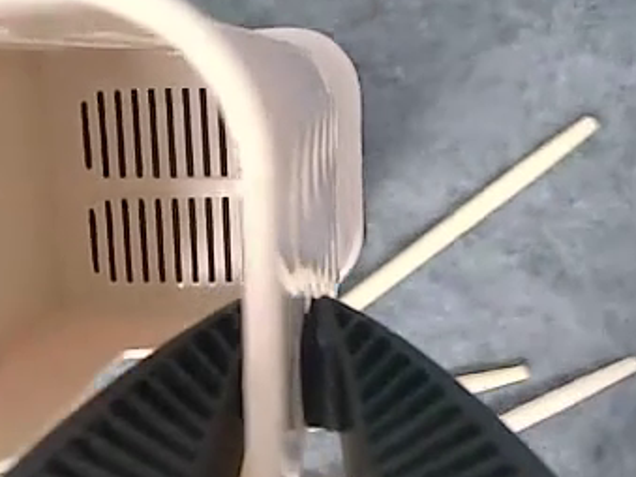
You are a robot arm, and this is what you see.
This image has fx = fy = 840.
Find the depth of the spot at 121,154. roughly 22.4 cm
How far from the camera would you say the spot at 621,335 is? roughly 22.9 cm
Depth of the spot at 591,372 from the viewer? roughly 23.2 cm
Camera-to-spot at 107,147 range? roughly 22.3 cm
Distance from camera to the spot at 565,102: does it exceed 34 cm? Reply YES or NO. NO
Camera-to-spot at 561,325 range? roughly 23.0 cm
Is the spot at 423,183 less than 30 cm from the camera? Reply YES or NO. YES
